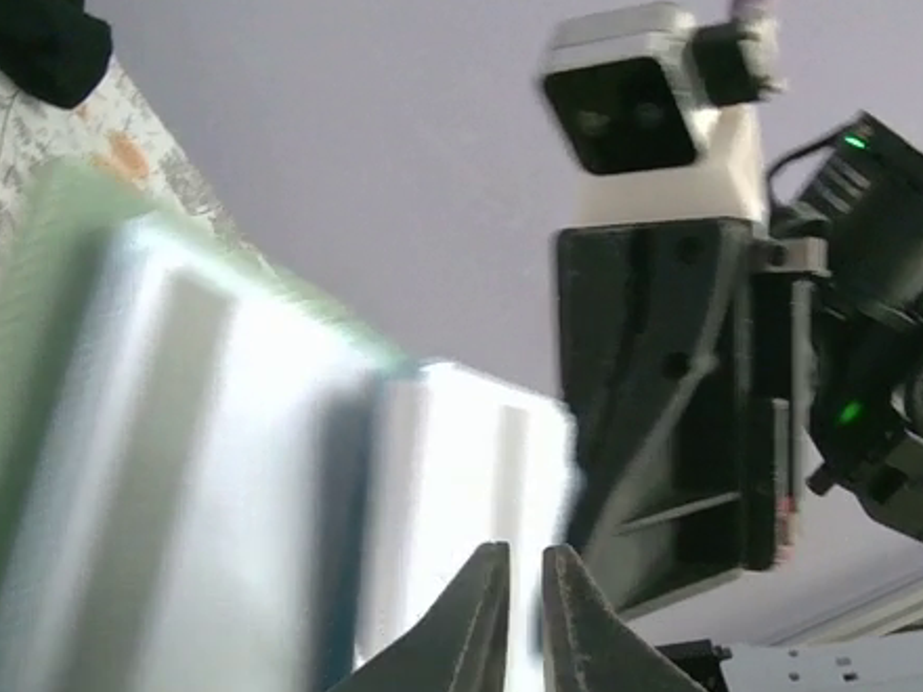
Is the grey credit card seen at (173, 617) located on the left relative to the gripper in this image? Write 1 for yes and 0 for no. 1
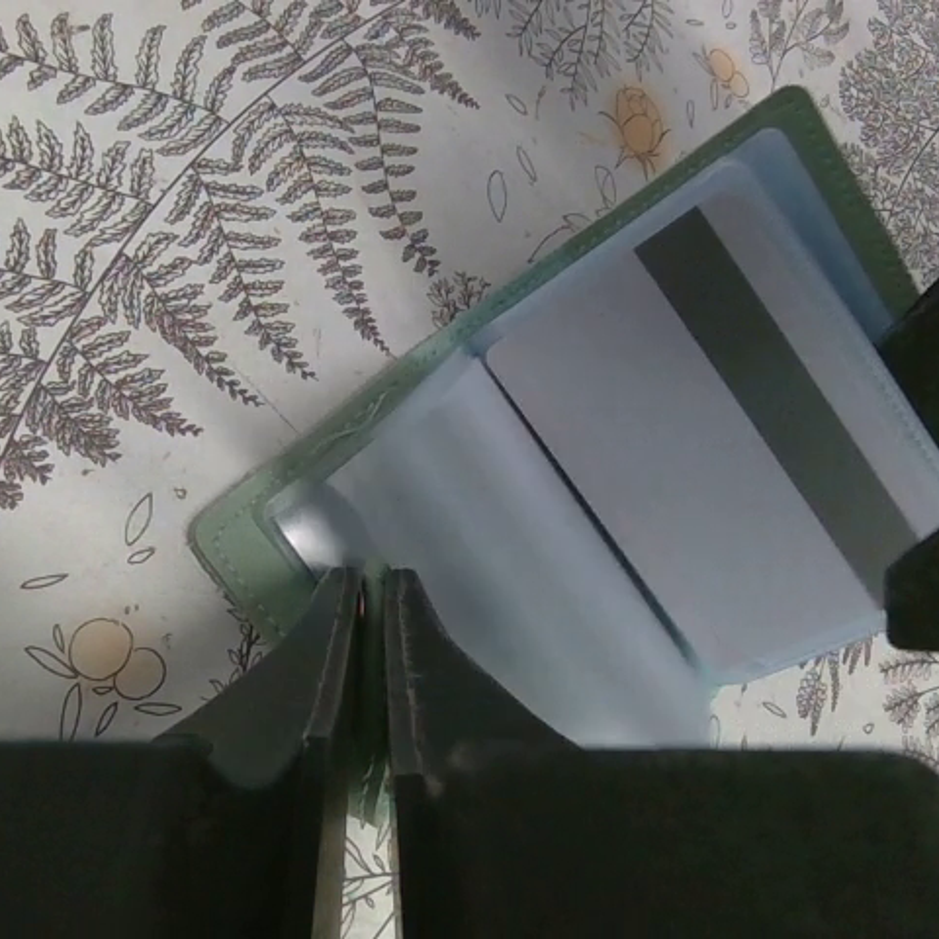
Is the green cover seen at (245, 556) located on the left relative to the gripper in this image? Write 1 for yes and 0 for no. 1
